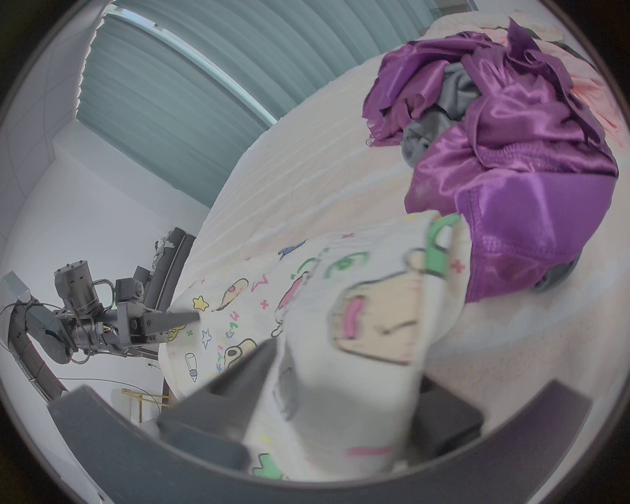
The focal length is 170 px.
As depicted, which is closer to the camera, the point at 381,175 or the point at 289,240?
the point at 381,175

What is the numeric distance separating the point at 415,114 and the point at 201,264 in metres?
0.575

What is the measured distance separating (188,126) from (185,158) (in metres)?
0.427

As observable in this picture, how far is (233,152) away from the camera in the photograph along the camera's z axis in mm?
1538

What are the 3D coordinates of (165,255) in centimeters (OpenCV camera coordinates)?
(-175.7, 3.4, 159.5)

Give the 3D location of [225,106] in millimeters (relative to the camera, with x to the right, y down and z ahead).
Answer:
(-793, -1291, 1097)

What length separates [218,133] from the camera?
4.352ft

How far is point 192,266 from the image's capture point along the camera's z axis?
547 millimetres

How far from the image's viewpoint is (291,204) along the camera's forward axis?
25.1 cm

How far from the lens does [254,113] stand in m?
1.165

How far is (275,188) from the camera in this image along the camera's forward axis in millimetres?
326

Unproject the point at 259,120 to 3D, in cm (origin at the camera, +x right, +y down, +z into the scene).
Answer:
(-49.9, -118.8, 124.5)

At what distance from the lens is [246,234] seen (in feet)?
1.017

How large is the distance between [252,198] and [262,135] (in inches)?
39.14

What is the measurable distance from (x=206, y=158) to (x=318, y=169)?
203.2 cm

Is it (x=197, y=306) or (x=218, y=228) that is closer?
(x=197, y=306)

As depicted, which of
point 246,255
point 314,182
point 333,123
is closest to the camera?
point 314,182

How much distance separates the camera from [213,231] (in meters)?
0.544

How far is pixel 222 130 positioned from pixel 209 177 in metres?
0.690

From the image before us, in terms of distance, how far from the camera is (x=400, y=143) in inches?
6.11

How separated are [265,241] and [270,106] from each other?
1.530m

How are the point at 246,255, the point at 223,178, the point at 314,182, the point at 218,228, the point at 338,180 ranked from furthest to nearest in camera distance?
1. the point at 223,178
2. the point at 218,228
3. the point at 246,255
4. the point at 314,182
5. the point at 338,180

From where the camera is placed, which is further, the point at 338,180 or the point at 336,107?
the point at 336,107
